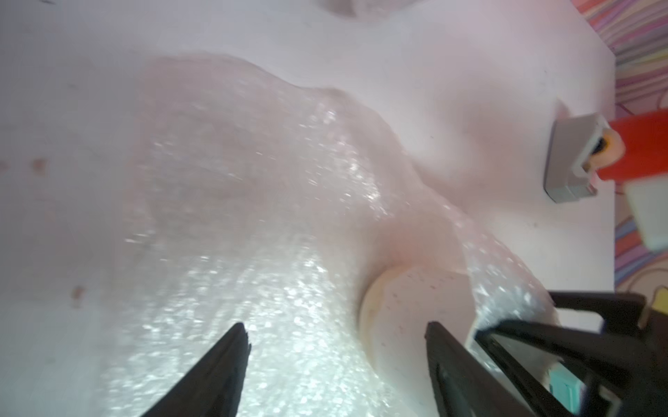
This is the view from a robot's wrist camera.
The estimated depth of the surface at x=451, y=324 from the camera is 5 in.
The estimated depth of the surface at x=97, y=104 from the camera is 5 in.
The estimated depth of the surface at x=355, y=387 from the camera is 7 in.
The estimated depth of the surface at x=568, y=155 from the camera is 13 in.
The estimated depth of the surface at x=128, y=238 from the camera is 5 in.
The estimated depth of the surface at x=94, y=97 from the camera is 5 in.
